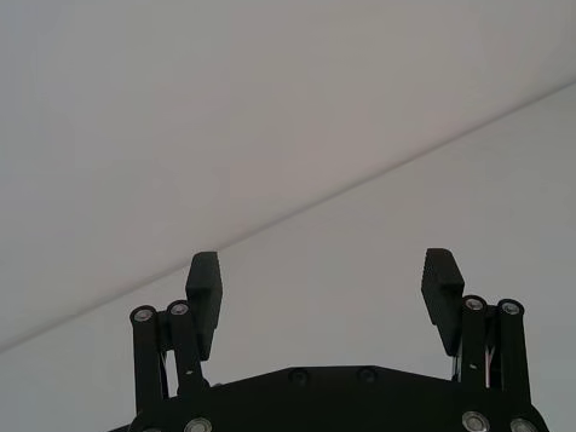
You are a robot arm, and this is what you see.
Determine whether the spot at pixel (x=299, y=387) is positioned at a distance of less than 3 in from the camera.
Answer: No
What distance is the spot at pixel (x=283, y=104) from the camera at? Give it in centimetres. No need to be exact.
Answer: 50 cm
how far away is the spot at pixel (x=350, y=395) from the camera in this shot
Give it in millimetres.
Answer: 106 mm
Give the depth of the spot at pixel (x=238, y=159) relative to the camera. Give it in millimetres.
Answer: 495 mm
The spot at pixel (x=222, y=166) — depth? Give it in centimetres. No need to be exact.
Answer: 49 cm
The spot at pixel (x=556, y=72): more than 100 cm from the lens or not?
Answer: No
